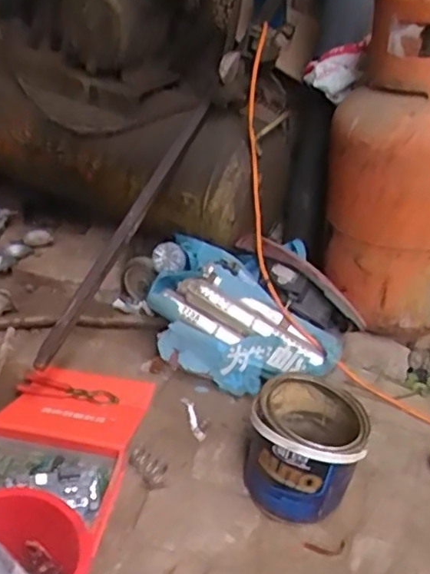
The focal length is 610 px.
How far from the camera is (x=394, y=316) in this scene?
44.17 inches

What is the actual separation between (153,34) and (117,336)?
25.87 inches

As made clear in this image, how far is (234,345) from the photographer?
41.54 inches

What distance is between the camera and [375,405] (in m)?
1.039

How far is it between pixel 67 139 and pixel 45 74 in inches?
6.08

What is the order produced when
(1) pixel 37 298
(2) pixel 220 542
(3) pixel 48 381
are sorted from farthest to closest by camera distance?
1. (1) pixel 37 298
2. (3) pixel 48 381
3. (2) pixel 220 542

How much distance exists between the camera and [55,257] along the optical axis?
1.374 m

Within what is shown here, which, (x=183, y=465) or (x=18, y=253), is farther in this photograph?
(x=18, y=253)

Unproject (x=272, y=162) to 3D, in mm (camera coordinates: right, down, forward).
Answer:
(125, -269, 1330)

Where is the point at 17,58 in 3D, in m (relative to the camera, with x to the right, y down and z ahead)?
(-0.406, -0.468, 1.286)

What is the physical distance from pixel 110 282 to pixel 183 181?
29.7cm

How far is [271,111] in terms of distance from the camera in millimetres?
1227

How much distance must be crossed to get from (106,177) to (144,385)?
450 millimetres

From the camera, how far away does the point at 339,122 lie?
3.814 feet

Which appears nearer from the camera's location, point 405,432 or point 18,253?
point 405,432

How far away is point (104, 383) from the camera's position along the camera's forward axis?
1.058 m

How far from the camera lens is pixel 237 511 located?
855mm

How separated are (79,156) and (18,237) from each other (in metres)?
0.316

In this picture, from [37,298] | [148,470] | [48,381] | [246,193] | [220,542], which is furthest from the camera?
[37,298]

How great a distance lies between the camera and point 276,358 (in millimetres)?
1041

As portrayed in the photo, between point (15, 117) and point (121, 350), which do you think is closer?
point (121, 350)

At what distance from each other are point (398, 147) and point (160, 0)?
0.650 metres

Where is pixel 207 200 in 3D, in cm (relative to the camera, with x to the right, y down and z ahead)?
(-1.4, -16.3, 115.7)
